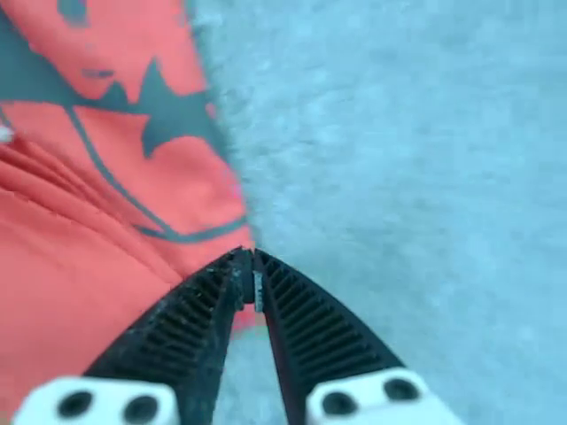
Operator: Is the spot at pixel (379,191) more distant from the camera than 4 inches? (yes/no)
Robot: Yes.
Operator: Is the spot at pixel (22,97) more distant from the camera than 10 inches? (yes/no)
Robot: No.
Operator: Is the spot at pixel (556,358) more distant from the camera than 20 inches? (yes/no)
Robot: No.
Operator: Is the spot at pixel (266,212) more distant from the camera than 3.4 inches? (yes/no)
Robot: Yes.
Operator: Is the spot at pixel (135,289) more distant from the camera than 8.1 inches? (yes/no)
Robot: No.
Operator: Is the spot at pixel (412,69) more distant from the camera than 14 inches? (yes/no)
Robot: No.
